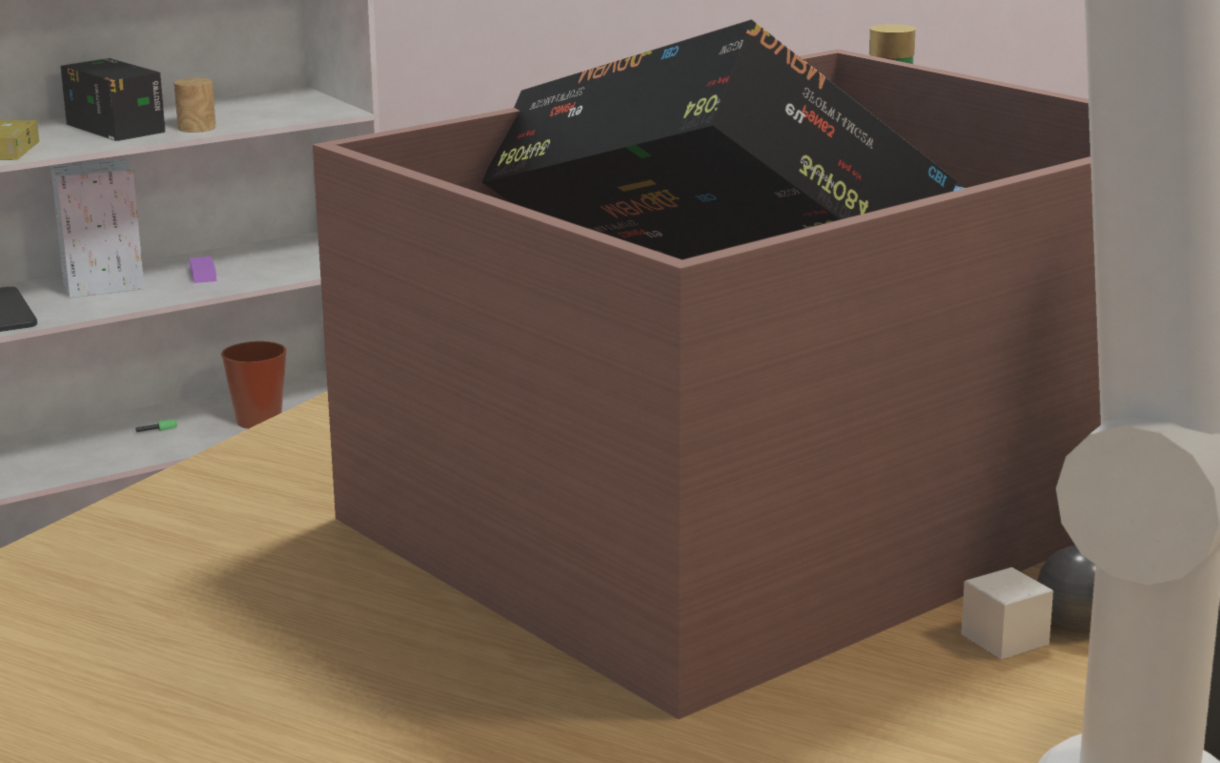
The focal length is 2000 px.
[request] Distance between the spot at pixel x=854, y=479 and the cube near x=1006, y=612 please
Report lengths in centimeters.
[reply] ~10.0 cm.
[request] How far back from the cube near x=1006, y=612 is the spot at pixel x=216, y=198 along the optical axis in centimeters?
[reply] ~169.6 cm.
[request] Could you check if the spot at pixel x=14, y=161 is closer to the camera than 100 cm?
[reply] No.
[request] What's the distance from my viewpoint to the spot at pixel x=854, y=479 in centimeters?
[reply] ~97.1 cm.
